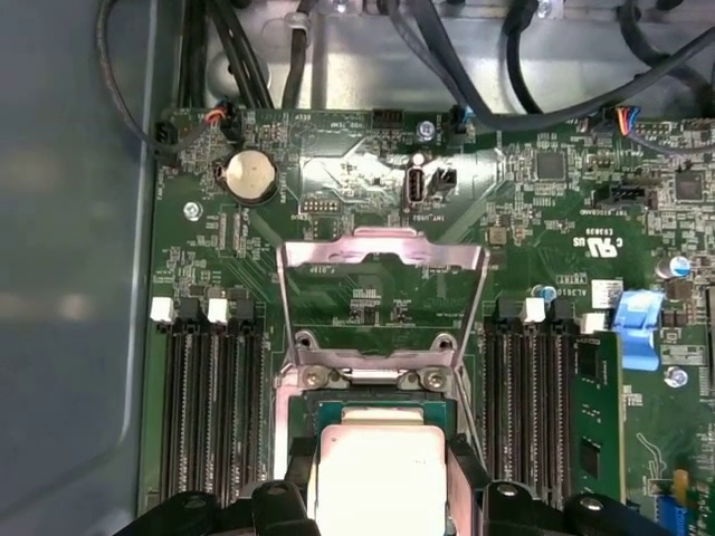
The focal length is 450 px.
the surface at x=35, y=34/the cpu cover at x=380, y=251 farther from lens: cpu cover at x=380, y=251
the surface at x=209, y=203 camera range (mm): 180
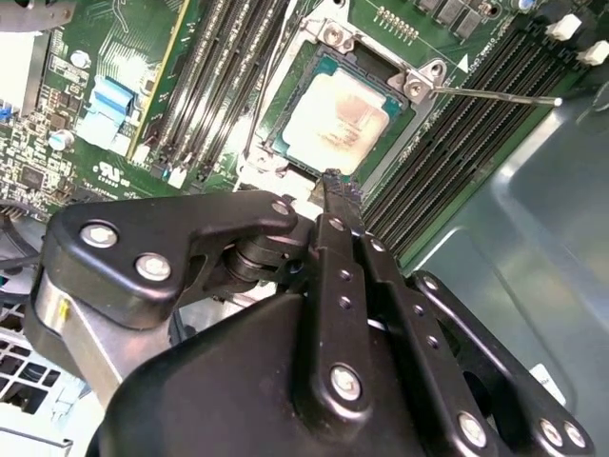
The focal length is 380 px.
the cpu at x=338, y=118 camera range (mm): 184
